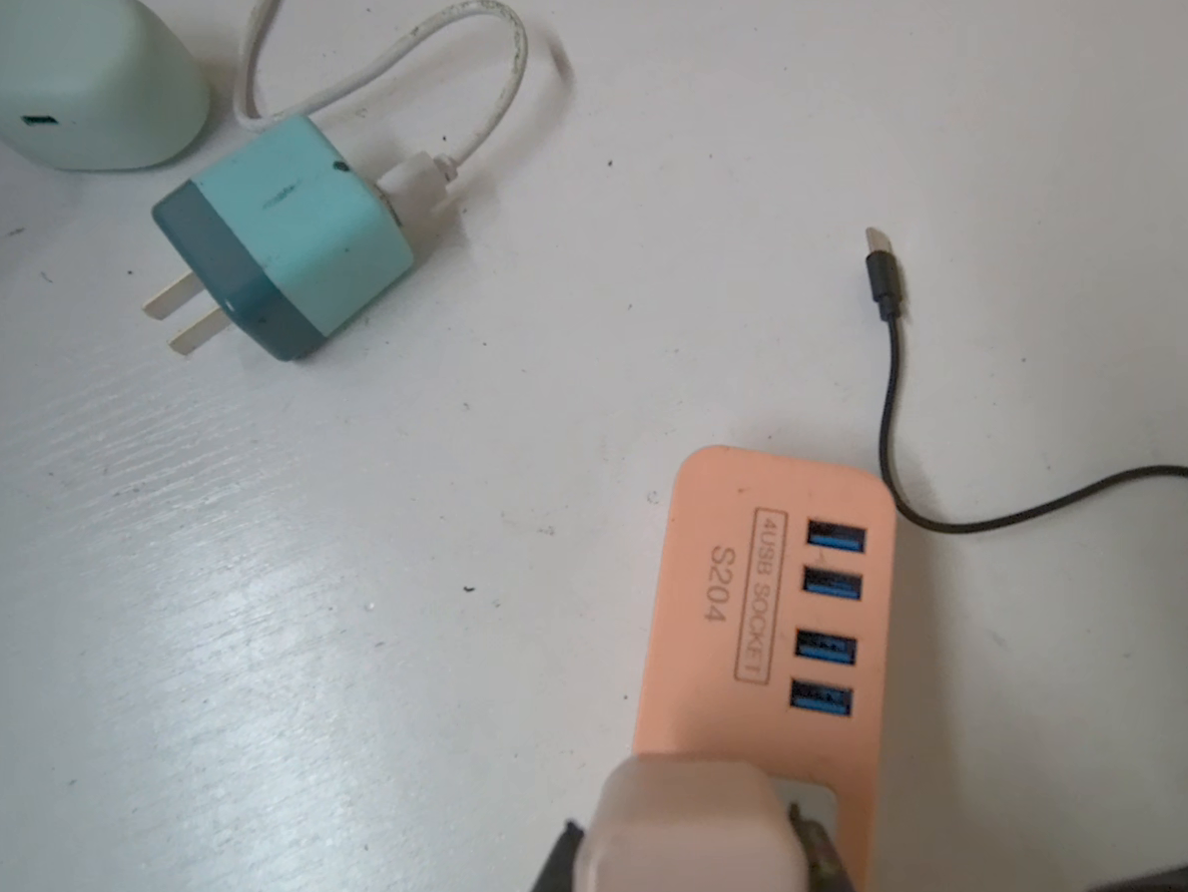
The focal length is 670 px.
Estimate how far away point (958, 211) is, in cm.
19.9
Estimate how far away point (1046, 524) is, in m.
0.18
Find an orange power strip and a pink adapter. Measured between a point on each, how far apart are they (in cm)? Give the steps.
Orange power strip: at (750, 615), depth ~ 14.0 cm
Pink adapter: at (690, 866), depth ~ 7.2 cm
Difference across the image ~ 1.9 cm
Depth difference = 14.0 - 7.2 = 6.8 cm
Total distance = sqrt(difference across the image**2 + depth difference**2) = sqrt(1.9**2 + 6.8**2) = 7.1 cm
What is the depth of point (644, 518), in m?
0.17
